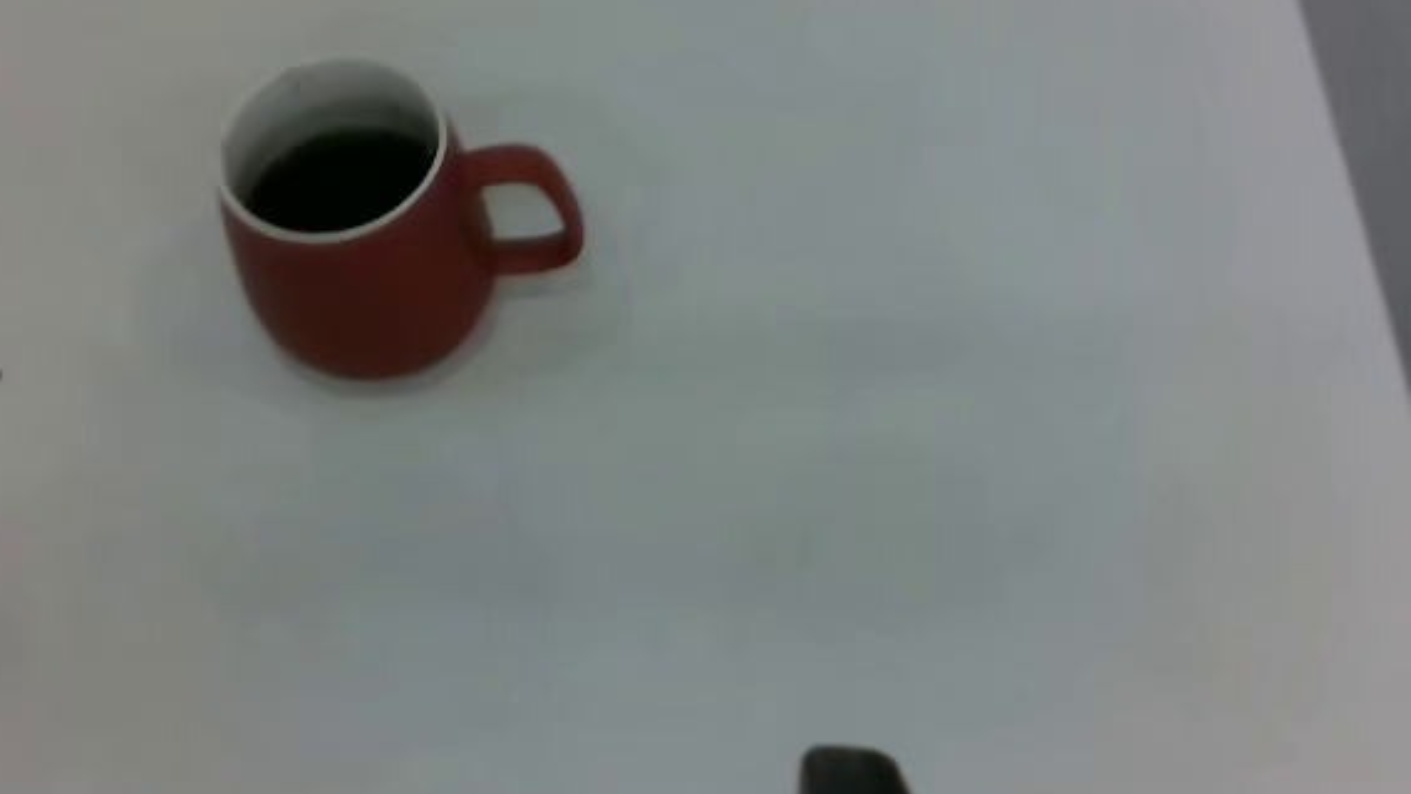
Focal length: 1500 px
Pulling the coffee to centre it in the picture: is the leading edge its right or left side? Right
Which half of the picture would contain the coffee, right or left, after a flip that keeps the left and right edges where they are? Left
